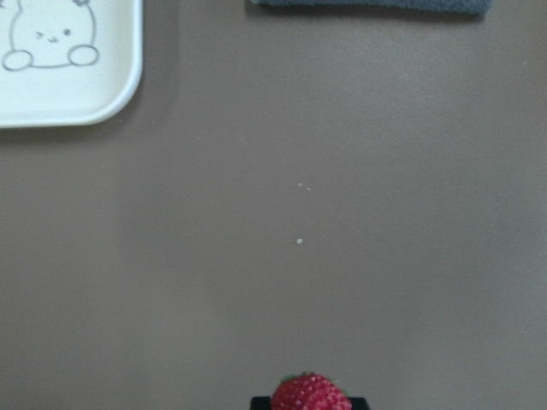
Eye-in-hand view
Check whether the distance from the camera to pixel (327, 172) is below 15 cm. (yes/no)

no

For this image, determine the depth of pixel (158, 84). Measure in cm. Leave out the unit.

22.1

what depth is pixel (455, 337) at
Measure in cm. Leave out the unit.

19.5

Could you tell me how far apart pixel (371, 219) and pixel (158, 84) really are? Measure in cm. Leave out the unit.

13.8

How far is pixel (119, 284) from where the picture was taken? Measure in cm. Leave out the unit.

21.9

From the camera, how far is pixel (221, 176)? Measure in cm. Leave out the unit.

21.4

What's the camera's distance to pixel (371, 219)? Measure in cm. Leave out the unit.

20.3

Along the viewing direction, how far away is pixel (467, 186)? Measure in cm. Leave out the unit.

19.8

